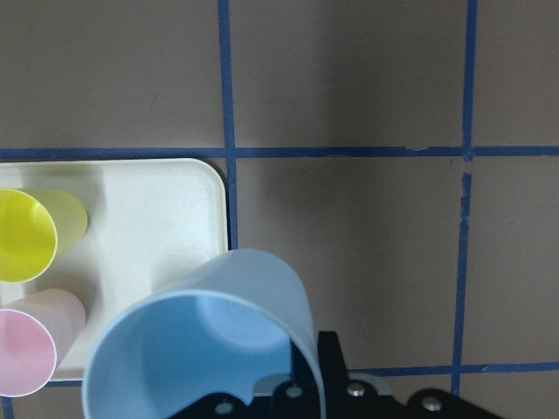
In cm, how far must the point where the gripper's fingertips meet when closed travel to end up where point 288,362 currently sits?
5.0

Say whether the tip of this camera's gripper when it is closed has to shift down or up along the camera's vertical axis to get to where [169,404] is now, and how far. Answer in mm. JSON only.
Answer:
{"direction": "down", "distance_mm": 27}

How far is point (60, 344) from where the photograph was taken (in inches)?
13.55

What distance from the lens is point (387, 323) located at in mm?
435

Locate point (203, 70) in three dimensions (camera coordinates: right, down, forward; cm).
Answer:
(-7.5, -13.4, 38.6)

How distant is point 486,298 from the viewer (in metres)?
0.44

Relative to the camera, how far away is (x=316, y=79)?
0.39 m

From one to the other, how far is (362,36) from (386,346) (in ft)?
1.05

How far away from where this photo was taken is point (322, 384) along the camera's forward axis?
11.6 centimetres

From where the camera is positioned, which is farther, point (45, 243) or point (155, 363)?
point (45, 243)

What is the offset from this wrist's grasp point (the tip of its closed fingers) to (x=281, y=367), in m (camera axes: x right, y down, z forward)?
(-0.013, 0.022, 0.045)

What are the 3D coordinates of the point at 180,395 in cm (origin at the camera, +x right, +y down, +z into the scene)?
(-4.6, 8.3, 18.2)

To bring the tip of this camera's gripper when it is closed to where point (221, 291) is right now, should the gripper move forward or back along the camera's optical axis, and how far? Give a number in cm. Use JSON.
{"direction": "back", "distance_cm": 2.9}

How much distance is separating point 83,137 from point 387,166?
0.981 feet

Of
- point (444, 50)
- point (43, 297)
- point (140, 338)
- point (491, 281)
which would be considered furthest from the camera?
point (491, 281)

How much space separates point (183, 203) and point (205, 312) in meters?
0.20

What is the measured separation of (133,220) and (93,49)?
6.50 inches

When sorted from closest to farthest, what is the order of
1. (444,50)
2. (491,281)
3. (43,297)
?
(43,297) < (444,50) < (491,281)

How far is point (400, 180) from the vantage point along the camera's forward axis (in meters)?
0.41

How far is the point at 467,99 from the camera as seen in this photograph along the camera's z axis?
0.40 metres

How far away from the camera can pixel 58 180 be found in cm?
39.1

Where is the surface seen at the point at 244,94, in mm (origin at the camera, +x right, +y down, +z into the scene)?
(-36, -113, 391)

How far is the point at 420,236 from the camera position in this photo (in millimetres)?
422

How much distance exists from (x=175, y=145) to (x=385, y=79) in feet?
0.71

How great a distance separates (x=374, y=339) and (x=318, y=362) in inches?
12.86

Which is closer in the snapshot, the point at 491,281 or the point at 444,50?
the point at 444,50

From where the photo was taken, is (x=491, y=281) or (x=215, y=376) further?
(x=491, y=281)
